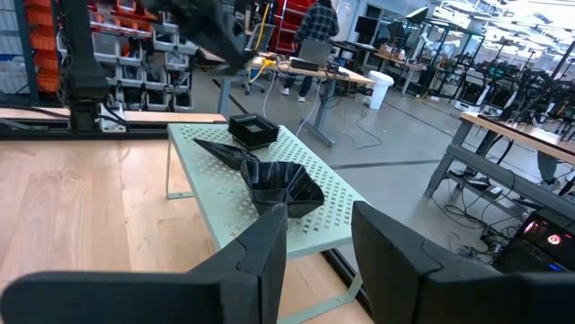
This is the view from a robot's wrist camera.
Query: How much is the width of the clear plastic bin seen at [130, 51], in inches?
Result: roughly 6.6 inches
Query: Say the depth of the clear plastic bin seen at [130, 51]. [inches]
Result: roughly 80.2 inches
